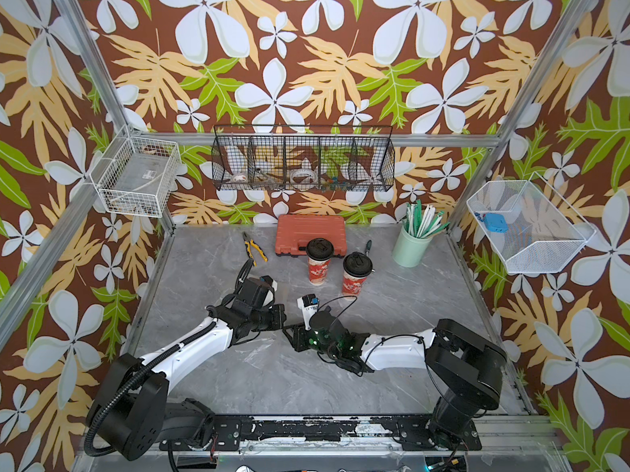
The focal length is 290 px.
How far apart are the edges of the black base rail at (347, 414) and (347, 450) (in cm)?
8.0
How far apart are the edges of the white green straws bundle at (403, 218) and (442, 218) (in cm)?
12.7
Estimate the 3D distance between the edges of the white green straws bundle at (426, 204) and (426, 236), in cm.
11.1
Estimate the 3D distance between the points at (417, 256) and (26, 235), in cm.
110.3
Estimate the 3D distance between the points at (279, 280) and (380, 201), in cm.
51.3
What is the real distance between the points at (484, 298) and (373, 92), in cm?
80.4
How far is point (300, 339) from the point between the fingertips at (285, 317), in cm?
11.5
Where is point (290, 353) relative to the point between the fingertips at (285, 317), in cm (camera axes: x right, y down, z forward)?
1.4, 11.5, 2.6
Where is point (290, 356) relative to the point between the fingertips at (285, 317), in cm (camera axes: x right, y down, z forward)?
1.3, 12.2, 2.1
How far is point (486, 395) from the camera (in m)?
0.45
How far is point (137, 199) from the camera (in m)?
0.79
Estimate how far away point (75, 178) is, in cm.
73.5
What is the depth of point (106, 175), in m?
0.80
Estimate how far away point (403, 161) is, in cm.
103.1
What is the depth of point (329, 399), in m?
0.81
